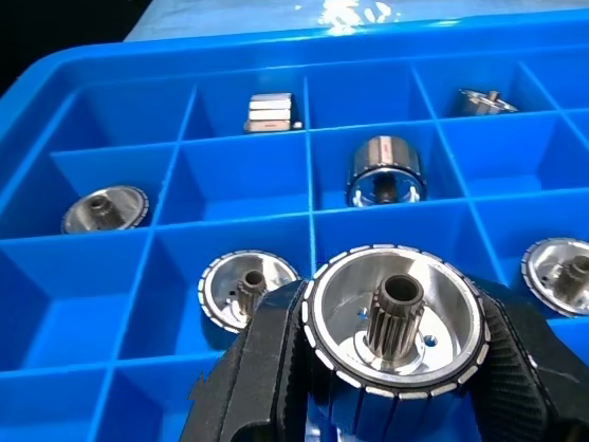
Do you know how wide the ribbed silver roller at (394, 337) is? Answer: 3.2 cm or so.
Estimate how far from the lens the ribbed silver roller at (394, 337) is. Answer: Approximately 7.3 cm.
